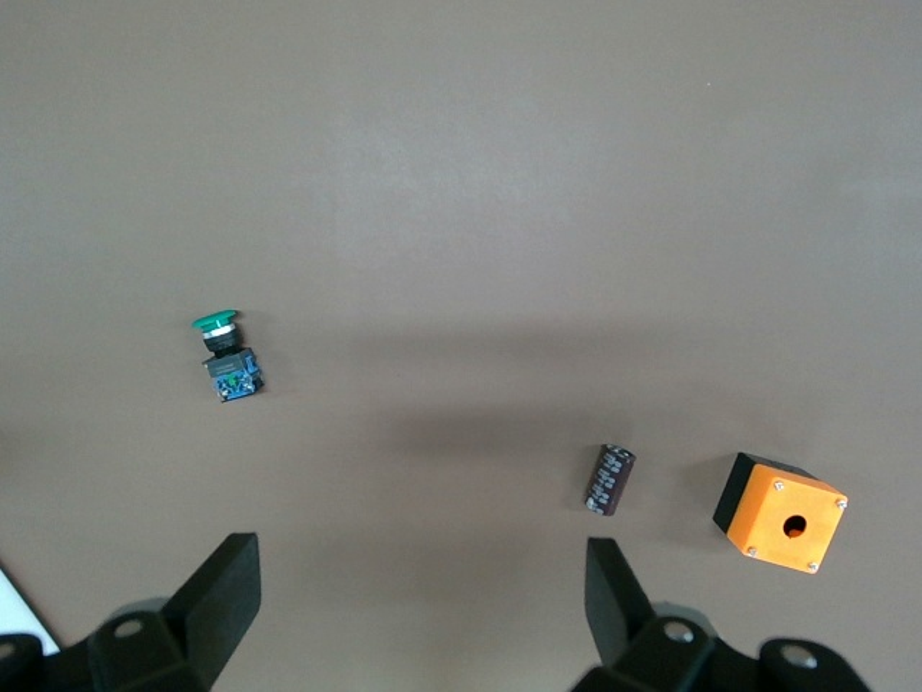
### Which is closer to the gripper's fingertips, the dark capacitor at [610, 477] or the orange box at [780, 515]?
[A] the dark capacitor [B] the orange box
A

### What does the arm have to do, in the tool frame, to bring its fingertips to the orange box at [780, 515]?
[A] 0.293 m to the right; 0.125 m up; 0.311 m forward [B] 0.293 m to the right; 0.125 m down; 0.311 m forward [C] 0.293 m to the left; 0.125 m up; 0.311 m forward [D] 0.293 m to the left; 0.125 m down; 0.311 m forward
B

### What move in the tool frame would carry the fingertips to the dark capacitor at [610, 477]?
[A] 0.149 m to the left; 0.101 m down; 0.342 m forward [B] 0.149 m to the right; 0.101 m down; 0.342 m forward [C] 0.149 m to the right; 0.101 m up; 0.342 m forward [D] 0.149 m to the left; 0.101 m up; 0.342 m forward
B

